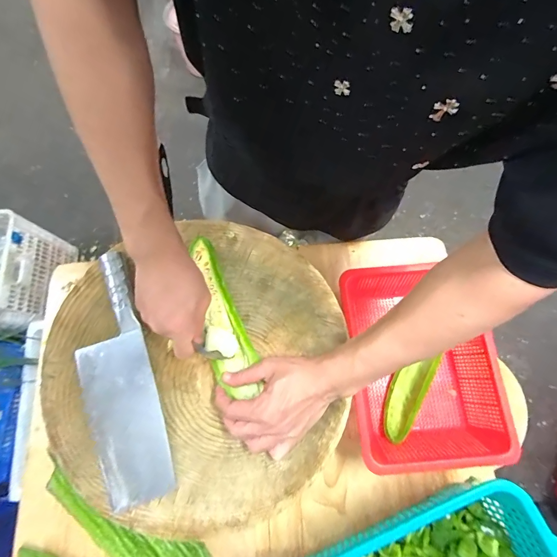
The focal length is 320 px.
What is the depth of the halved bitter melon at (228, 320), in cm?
41.9
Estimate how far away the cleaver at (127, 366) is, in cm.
42.2
